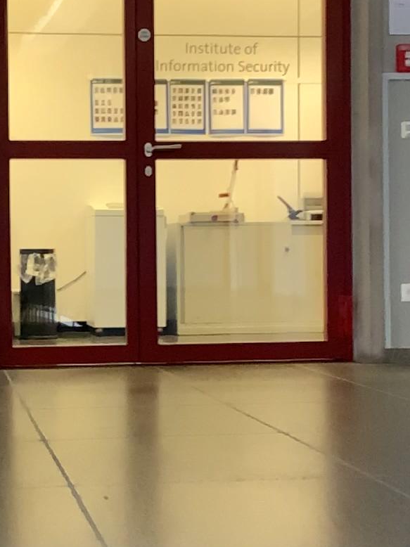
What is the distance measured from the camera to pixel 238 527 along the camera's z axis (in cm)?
217

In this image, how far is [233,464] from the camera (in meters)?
2.82

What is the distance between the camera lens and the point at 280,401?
4.04 m

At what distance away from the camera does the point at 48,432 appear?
3239 mm
